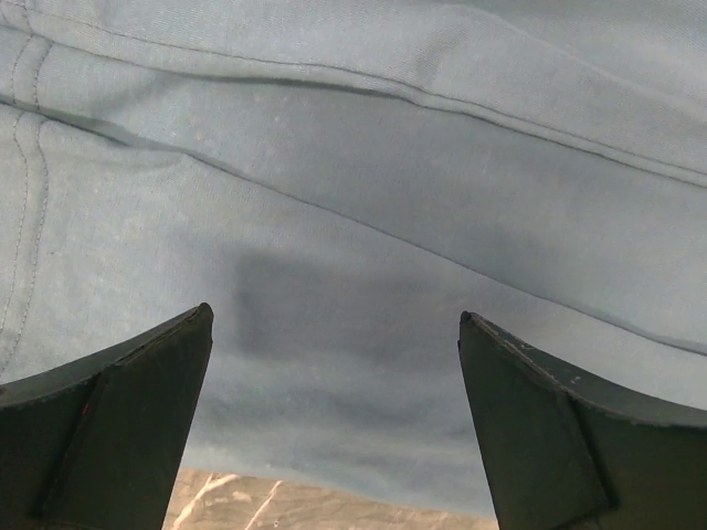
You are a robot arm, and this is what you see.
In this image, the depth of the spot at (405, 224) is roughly 7 in.
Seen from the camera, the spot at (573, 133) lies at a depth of 6 in.
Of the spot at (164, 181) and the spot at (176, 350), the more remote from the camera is the spot at (164, 181).
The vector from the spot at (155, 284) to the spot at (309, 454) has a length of 4 in.
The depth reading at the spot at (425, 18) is 6 in.
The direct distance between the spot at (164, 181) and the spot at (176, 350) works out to 3 in.
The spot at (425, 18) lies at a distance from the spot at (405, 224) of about 3 in.
